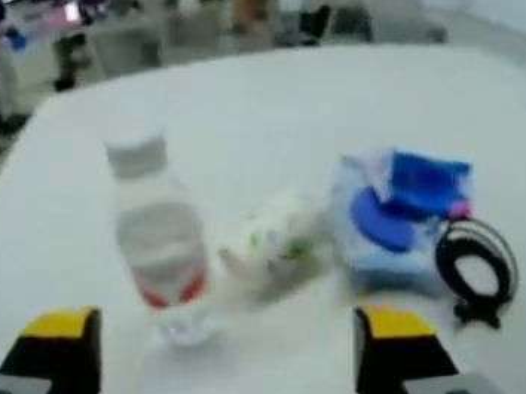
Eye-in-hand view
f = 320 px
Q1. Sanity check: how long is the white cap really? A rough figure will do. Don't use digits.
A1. Twenty-nine millimetres.

